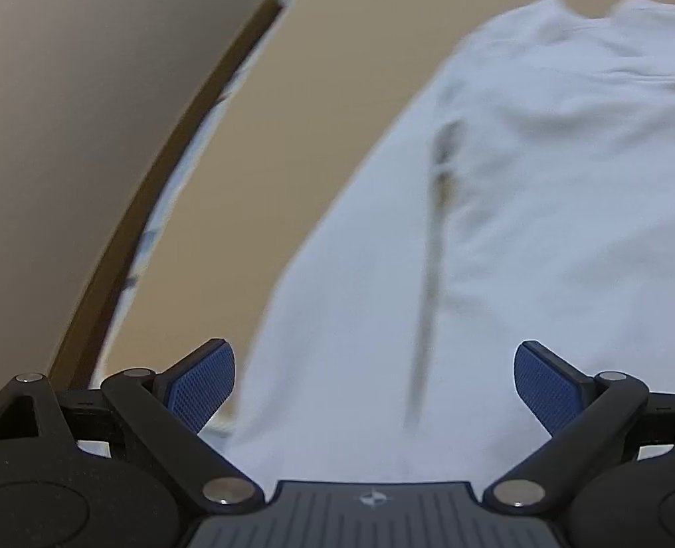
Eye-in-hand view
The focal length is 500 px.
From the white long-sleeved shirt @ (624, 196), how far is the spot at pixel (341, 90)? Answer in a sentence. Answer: From the white long-sleeved shirt @ (624, 196) to the spot at pixel (341, 90) it is 397 mm.
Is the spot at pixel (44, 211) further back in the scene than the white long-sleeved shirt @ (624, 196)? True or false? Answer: True.
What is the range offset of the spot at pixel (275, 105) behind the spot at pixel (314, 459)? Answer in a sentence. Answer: The range offset of the spot at pixel (275, 105) beyond the spot at pixel (314, 459) is 360 mm.
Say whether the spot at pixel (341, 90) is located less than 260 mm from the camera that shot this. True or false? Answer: False.
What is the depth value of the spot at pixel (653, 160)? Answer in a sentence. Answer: From the lens, the spot at pixel (653, 160) is about 306 mm away.
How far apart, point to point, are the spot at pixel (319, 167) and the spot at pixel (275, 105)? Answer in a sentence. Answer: The straight-line distance between the spot at pixel (319, 167) and the spot at pixel (275, 105) is 173 mm.
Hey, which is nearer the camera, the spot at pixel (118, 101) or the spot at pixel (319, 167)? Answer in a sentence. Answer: Of the two, the spot at pixel (118, 101) and the spot at pixel (319, 167), the one nearest the camera is the spot at pixel (319, 167).
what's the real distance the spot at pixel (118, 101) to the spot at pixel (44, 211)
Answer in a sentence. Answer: The direct distance between the spot at pixel (118, 101) and the spot at pixel (44, 211) works out to 449 mm.
